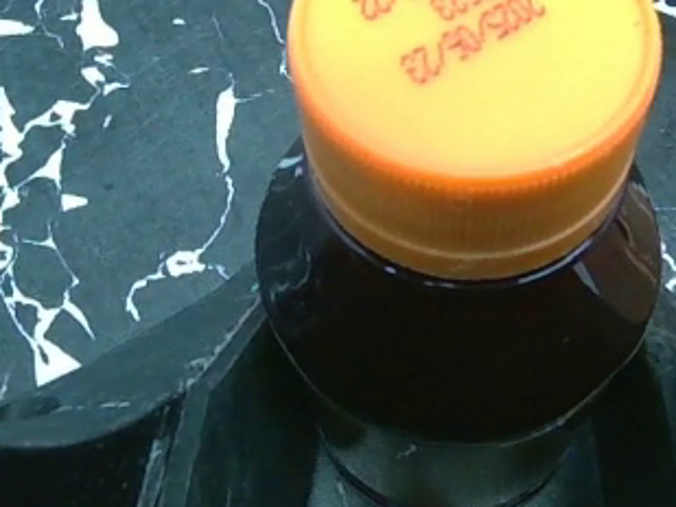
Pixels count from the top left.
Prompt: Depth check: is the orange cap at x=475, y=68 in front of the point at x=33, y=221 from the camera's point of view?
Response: Yes

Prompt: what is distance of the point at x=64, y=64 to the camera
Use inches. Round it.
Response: 7 inches

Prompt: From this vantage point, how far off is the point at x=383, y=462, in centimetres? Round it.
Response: 11 centimetres

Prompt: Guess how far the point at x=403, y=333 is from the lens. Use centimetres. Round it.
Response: 8 centimetres

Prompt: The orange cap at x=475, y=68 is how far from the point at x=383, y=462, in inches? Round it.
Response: 2 inches

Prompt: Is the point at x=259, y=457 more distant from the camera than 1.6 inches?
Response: Yes

